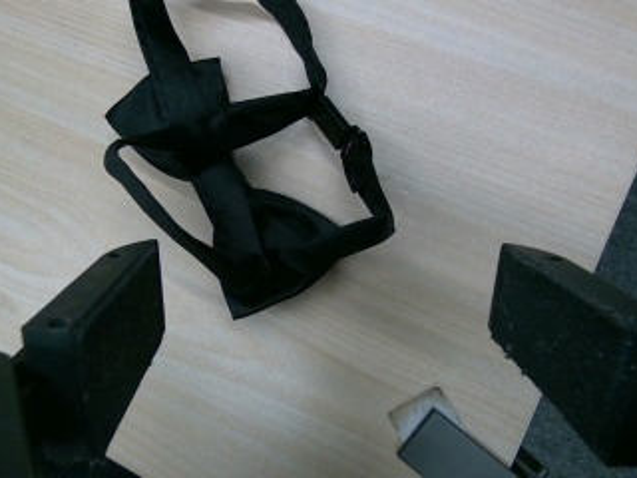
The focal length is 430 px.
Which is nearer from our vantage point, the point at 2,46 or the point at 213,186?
the point at 213,186

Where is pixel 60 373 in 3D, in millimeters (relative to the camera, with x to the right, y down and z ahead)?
(-39, 20, 62)

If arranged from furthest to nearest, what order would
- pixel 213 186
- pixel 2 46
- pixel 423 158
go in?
1. pixel 2 46
2. pixel 423 158
3. pixel 213 186

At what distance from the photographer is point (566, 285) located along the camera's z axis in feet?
0.255

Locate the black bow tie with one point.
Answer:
(251, 212)

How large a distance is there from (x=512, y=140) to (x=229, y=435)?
0.472 ft

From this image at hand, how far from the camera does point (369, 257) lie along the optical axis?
0.506 feet

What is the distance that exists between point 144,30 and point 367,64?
8.2 centimetres

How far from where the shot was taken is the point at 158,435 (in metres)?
0.156

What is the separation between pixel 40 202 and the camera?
0.557 ft

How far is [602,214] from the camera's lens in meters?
0.148

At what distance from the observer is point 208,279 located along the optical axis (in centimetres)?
15.9

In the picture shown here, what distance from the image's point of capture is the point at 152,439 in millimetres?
156

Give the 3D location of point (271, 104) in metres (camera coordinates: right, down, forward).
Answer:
(-0.016, -0.044, 0.142)

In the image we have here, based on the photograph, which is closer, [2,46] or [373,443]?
[373,443]

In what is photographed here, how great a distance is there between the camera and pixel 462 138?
0.155 metres

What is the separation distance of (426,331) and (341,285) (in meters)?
0.033

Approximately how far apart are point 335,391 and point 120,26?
0.552ft
